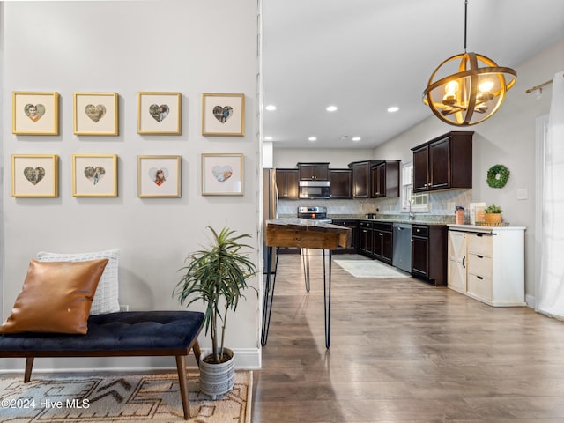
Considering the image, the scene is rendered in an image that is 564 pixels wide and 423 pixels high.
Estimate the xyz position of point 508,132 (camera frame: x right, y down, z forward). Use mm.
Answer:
(2864, -999, 3695)

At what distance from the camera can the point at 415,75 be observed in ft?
12.6

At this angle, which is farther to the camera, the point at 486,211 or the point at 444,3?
the point at 486,211

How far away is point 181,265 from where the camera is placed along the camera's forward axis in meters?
2.01

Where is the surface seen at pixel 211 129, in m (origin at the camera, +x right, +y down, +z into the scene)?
(-0.48, -0.56, 1.98)

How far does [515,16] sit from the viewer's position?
2.65 metres

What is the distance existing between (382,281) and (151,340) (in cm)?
386

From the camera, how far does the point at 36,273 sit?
162cm

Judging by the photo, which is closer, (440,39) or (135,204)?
(135,204)

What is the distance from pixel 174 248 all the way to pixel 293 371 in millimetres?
1158

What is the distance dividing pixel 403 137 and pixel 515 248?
3.83 meters

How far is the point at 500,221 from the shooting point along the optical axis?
145 inches

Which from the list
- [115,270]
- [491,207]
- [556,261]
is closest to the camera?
[115,270]

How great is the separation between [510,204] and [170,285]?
402 cm

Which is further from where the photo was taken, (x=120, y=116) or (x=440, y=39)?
(x=440, y=39)

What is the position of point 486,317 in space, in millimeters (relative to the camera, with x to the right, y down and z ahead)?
(2117, 1097, 3014)

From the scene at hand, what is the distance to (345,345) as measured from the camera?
2340 mm

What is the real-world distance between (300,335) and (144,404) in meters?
1.31

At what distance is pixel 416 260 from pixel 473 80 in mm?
3418

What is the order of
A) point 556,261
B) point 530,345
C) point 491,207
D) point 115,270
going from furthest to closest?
point 491,207 > point 556,261 > point 530,345 > point 115,270

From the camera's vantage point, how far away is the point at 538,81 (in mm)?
3301

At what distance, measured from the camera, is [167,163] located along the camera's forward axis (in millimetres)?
1982

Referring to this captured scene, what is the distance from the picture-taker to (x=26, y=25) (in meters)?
1.96
